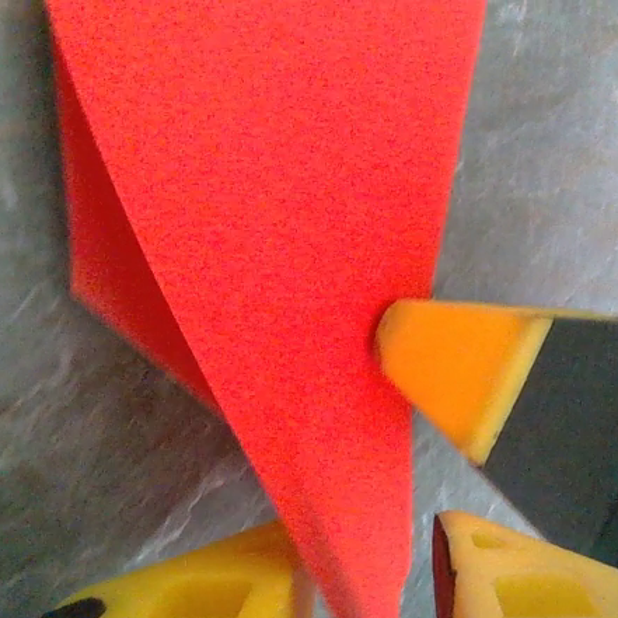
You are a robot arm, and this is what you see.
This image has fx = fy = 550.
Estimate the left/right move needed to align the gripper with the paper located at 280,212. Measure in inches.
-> left 0.7 inches
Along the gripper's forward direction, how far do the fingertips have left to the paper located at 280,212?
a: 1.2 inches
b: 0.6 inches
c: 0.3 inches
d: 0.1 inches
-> a
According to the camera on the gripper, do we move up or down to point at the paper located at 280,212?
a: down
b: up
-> b
